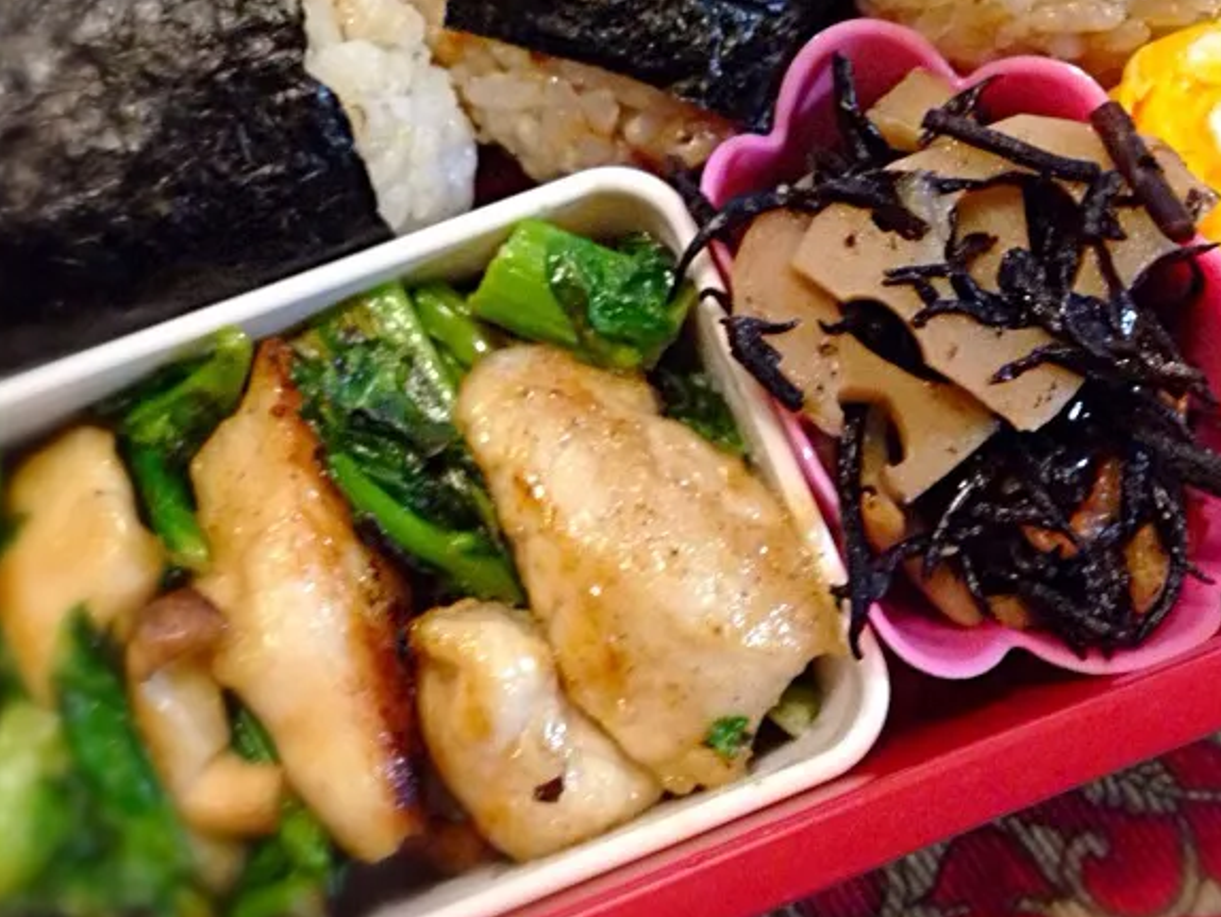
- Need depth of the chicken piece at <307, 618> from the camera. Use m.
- roughly 0.204 metres
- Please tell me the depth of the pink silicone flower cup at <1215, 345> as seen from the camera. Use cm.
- roughly 22.0 centimetres
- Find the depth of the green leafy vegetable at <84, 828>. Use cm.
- roughly 19.2 centimetres
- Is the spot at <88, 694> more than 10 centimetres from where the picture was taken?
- yes
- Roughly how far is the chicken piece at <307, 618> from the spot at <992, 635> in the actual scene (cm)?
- roughly 6.2 centimetres
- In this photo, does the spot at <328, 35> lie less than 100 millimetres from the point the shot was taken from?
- no
